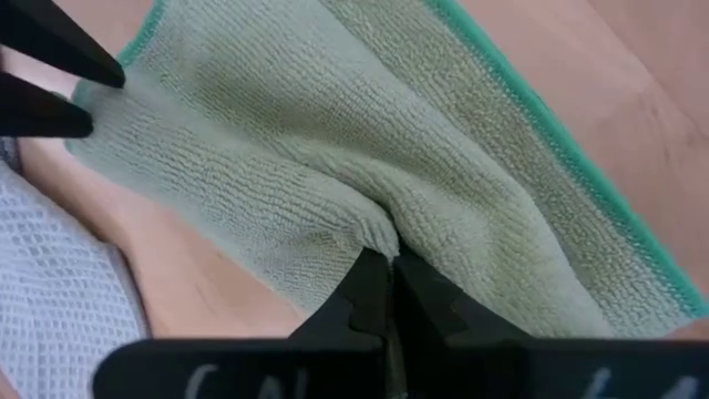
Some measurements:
farther item, the spot at pixel [298, 101] vs the spot at pixel [362, 279]: The spot at pixel [298, 101]
larger camera distance the spot at pixel [290, 115] or the green towel at [371, 227]: The spot at pixel [290, 115]
Euclidean the green towel at [371, 227]–the spot at pixel [298, 101]: 52 mm
